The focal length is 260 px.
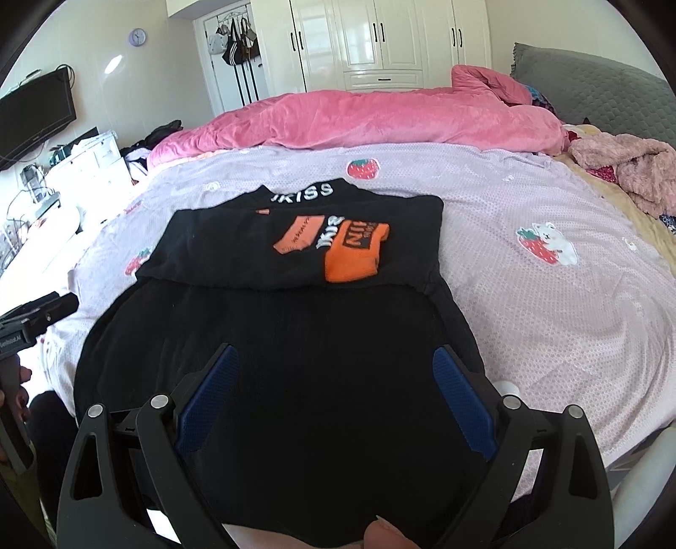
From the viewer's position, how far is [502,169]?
421mm

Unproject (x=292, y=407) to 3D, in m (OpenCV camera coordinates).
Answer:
(-0.029, 0.087, 0.157)

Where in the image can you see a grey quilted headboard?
(599, 85)

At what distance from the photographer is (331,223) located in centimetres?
30.0

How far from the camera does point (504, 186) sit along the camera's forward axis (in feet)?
1.161

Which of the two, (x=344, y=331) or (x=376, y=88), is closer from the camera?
(x=344, y=331)

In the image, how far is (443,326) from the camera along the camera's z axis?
0.614 ft

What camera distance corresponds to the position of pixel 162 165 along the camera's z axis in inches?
32.37

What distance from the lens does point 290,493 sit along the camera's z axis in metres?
0.119

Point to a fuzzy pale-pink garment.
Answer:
[634,168]

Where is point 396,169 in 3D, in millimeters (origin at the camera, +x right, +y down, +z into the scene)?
(107, -191, 419)

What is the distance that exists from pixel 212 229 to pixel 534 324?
378 millimetres

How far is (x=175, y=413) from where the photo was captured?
0.062 meters

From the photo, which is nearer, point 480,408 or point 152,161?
point 480,408

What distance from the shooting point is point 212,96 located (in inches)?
100.98

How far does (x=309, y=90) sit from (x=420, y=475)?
9.485 ft

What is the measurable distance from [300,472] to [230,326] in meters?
0.139

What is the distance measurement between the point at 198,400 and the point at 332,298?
6.41 inches

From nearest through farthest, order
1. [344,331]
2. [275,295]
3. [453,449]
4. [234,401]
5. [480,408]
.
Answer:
1. [480,408]
2. [453,449]
3. [234,401]
4. [344,331]
5. [275,295]
